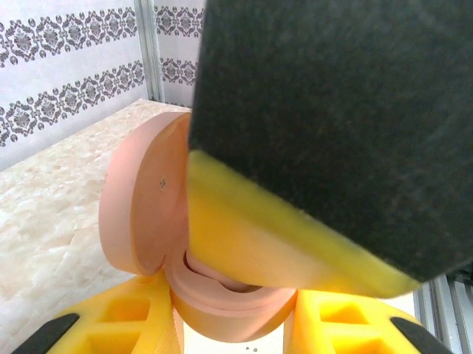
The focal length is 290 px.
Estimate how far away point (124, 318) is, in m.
0.069
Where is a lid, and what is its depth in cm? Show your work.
Position in the image: (143, 206)
Edge pixels: (140, 274), (146, 122)
Apparent span = √((146 − 140)² + (274 − 122)²) = 152 px
Real span ≈ 3.8 cm
Distance = focal length × real span ÷ apparent span = 290 × 3.8 ÷ 152 = 7.2 cm
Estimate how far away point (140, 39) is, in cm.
80.9
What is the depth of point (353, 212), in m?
0.035
